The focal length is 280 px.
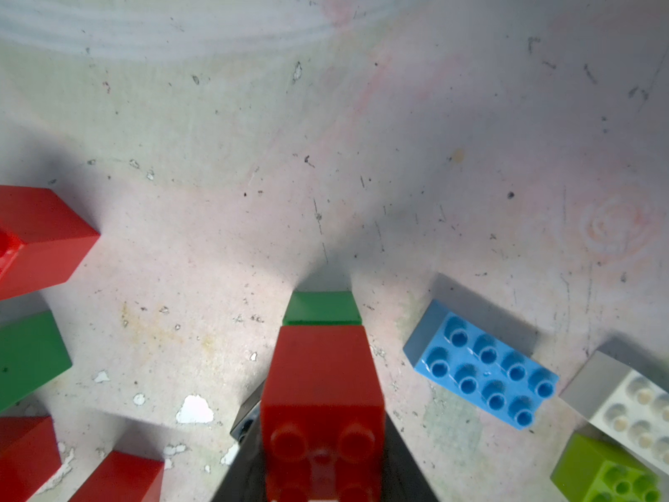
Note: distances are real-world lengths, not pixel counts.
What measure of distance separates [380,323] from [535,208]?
0.095 meters

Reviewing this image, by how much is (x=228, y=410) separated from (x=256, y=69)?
6.65 inches

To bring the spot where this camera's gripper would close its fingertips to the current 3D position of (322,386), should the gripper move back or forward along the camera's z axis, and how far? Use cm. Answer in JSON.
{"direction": "back", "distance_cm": 2.0}

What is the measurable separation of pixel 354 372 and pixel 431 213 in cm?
9.5

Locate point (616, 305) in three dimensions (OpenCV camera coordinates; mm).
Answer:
(149, 27, 159)

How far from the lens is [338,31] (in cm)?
13.6

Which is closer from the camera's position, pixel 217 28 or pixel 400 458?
pixel 400 458

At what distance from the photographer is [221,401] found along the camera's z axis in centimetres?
15.5

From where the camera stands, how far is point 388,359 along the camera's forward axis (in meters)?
0.156

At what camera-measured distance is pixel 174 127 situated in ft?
0.448

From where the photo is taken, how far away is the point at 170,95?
135 mm

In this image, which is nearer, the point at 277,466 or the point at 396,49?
the point at 277,466

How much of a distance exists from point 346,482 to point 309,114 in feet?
0.447

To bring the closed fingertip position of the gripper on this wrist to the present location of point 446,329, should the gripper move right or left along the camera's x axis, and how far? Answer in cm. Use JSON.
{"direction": "right", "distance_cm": 5.8}

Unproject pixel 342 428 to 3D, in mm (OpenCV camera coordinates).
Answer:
(2, 41, 68)

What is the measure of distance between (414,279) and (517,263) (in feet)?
0.173

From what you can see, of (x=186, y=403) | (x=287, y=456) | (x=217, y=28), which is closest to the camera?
(x=287, y=456)

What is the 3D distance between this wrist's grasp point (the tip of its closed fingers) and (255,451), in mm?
27

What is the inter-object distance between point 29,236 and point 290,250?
0.108m

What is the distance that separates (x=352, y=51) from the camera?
137 millimetres

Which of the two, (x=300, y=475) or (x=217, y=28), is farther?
(x=217, y=28)

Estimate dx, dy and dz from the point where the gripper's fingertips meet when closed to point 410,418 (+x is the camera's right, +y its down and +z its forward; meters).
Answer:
(0.049, 0.036, 0.068)

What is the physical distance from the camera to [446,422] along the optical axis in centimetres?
16.3

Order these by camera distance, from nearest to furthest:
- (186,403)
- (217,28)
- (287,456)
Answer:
(287,456)
(217,28)
(186,403)

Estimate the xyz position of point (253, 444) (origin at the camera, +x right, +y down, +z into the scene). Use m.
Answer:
(-0.022, 0.049, 0.074)

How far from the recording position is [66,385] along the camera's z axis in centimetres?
14.9

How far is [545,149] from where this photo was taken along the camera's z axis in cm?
14.7
